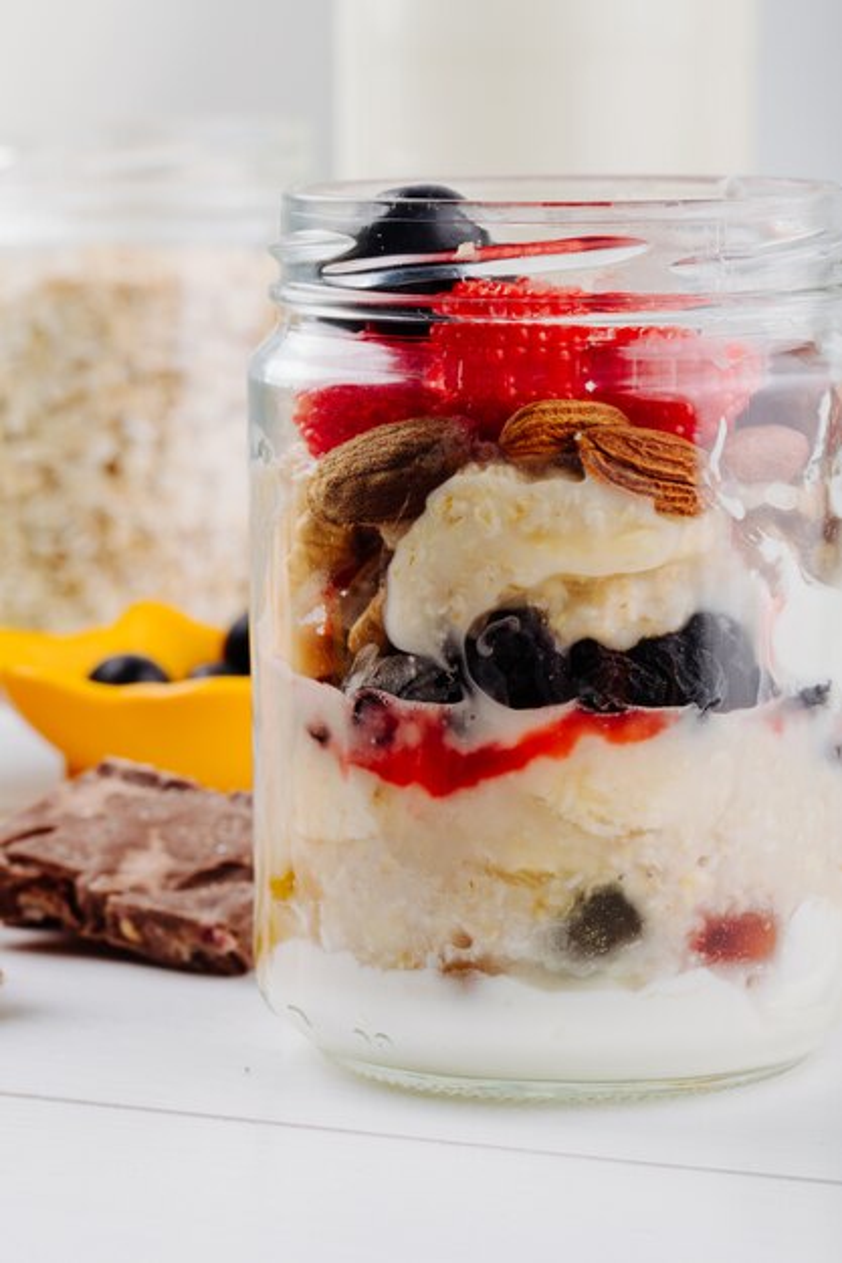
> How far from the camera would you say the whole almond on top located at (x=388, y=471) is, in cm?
43.1 cm.
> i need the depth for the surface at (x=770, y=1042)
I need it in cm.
45.0 cm.
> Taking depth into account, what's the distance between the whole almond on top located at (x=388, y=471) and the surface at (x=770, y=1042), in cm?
9.5 cm.
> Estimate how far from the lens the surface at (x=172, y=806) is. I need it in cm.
54.3 cm.
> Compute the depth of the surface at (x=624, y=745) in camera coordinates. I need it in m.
0.433 m.
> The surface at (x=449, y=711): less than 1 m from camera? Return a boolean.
True
